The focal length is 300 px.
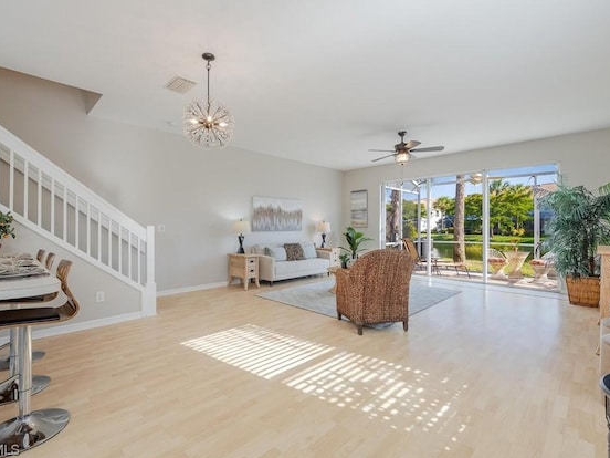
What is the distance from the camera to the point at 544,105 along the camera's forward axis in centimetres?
398

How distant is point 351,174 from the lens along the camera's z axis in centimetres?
852

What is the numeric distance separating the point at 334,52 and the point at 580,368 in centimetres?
344

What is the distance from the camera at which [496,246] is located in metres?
6.29

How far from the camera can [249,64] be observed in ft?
9.57

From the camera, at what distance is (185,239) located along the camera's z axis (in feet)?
17.5

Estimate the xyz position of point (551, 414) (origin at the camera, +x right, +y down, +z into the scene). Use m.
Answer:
(1.56, 1.17, 1.95)

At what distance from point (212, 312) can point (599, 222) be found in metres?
5.76

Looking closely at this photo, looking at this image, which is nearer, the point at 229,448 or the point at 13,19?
the point at 229,448

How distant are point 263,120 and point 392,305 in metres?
3.17

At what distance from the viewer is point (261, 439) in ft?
5.55

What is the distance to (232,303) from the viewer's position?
4.60 metres

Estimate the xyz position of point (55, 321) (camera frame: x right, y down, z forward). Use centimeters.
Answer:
(-149, 55, 176)

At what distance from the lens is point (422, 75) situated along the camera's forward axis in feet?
10.4

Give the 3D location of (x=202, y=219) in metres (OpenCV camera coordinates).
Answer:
(-1.93, -0.18, 5.59)

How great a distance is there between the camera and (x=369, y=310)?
11.1 feet

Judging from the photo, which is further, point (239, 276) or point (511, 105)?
point (239, 276)

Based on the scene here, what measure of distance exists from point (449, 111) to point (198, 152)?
13.7 feet

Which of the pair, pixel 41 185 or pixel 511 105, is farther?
pixel 511 105

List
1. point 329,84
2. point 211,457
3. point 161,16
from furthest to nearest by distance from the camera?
point 329,84 → point 161,16 → point 211,457

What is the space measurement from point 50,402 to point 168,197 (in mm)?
3638

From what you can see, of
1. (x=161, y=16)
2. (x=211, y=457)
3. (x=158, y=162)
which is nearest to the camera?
(x=211, y=457)

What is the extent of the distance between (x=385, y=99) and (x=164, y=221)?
13.0 feet
